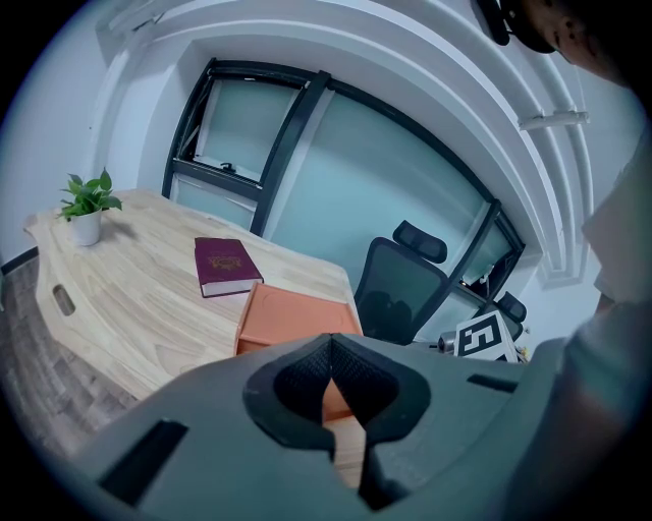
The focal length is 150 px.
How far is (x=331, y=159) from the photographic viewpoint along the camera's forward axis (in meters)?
0.912

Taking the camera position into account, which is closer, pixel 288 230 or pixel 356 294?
pixel 356 294

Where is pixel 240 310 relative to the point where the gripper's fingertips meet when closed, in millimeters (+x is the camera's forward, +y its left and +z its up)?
(214, 211, -68)

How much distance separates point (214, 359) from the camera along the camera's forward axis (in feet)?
0.665

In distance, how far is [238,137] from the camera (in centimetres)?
89.8

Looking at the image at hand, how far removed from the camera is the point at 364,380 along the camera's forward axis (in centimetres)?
6.7

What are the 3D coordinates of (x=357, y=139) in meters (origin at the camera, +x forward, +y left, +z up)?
(0.859, -0.195, 0.792)

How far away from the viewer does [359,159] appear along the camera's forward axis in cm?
90.9

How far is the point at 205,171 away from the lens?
84.3 centimetres

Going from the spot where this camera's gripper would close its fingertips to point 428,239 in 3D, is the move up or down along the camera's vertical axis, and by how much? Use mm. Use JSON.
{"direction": "up", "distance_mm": 173}

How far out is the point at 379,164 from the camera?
0.918 metres

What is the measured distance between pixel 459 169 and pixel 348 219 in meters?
0.989

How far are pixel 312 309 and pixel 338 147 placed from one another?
1.020 metres

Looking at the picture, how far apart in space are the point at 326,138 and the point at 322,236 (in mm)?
676

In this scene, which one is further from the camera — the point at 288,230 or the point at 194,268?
the point at 288,230

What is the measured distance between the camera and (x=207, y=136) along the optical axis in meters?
0.873

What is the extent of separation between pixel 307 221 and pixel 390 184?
2.114 ft

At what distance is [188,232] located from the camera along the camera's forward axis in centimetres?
47.2

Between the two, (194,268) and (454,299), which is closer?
(194,268)

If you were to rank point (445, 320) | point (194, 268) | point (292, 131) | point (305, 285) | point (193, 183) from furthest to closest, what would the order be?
point (445, 320), point (193, 183), point (292, 131), point (305, 285), point (194, 268)

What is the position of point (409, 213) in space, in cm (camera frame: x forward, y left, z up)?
(104.5, -60.7, 34.6)

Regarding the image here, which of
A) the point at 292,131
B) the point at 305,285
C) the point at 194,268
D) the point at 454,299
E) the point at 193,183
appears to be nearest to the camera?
the point at 194,268

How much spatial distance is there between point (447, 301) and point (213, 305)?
1975 mm

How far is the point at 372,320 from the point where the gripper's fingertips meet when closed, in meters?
0.832

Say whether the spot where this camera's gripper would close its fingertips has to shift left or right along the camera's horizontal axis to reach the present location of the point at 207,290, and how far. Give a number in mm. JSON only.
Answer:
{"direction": "left", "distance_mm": 280}

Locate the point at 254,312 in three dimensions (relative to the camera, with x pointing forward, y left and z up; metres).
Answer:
(0.255, 0.132, -0.097)

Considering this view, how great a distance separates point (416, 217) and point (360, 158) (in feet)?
1.956
